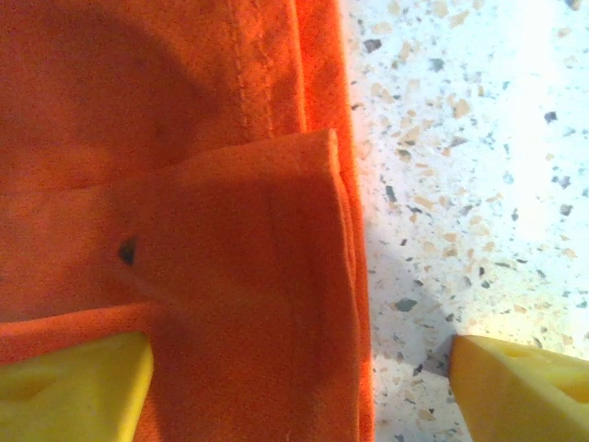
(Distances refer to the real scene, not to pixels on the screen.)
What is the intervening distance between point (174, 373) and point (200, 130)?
0.219 feet

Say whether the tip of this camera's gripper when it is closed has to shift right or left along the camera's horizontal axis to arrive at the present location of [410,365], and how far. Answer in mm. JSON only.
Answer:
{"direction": "right", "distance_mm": 29}

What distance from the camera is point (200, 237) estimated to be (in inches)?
3.41

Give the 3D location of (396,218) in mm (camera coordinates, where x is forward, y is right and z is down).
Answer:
(86, 24, 0)

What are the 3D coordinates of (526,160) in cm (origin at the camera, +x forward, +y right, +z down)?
(7.7, 5.0, -1.3)

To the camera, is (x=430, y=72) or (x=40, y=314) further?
(x=40, y=314)

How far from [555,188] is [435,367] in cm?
5.2

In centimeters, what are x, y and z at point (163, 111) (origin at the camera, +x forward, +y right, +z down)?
(9.0, -3.3, -2.7)

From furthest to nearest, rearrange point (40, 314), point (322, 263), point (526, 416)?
point (40, 314) > point (322, 263) > point (526, 416)

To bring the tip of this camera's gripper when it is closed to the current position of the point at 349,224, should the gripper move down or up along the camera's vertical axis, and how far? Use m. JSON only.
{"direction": "up", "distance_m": 0.033}

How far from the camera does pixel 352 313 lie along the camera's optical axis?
0.285ft

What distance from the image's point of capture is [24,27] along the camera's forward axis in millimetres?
91

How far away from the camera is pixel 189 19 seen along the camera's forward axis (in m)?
0.082

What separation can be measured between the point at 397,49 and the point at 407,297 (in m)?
0.058

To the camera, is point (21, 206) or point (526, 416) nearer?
point (526, 416)

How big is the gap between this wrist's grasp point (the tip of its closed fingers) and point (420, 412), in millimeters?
37

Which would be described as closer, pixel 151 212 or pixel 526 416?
pixel 526 416

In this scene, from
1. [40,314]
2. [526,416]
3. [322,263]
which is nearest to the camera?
[526,416]

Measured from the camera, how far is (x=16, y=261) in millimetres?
105

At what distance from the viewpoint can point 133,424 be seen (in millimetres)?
86

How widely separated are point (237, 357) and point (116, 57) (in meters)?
0.083

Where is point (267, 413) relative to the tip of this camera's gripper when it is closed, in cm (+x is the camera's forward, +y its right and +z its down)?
(0.3, -0.9, 1.8)

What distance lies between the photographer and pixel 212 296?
93 mm

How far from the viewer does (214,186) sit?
0.083 metres

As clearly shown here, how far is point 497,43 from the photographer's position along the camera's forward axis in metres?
0.073

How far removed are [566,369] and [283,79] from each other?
0.277 ft
